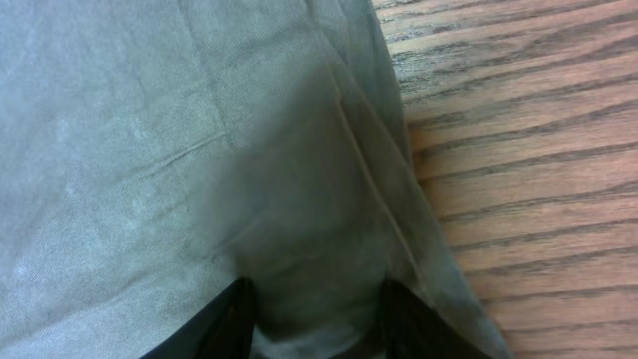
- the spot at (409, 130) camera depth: 9.2 centimeters
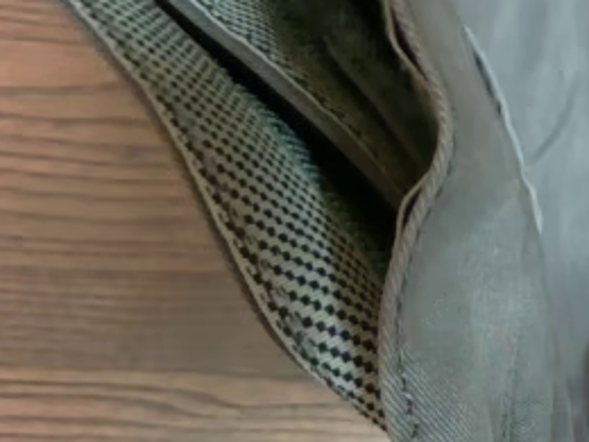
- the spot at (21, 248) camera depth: 30.4 centimeters
